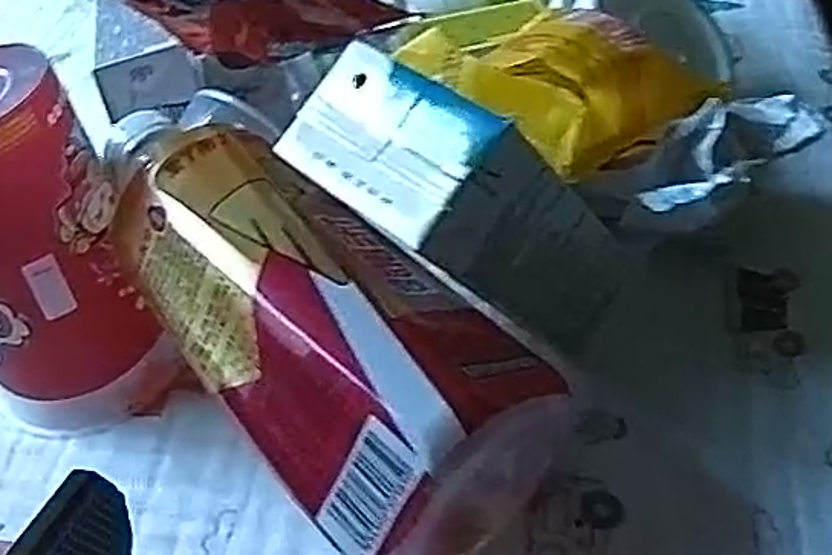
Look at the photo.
Horizontally in the photo, is the path from the blue-white milk carton at pixel (442, 170) to the upside-down red cup to the right or to the left?
=> left
In this photo, which way must the upside-down red cup travel vertically to reach the red-white carton at pixel (381, 399): up or down?
=> down
On screen, is the blue-white milk carton at pixel (442, 170) positioned down or up compared with the red-white carton at pixel (381, 399)?
=> up
